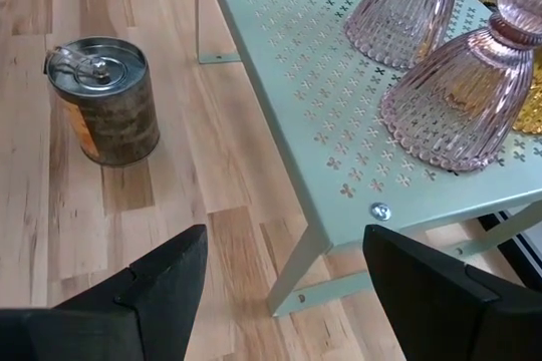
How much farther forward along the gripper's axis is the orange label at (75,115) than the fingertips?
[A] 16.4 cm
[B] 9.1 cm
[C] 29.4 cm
A

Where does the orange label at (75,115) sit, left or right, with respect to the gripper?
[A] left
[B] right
A

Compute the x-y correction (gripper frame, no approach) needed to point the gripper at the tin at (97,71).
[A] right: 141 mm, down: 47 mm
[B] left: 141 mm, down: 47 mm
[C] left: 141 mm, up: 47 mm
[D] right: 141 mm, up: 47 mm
C

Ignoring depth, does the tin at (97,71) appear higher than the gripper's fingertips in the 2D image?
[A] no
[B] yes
B

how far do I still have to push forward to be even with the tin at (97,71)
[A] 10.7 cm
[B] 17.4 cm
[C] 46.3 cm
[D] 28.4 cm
B

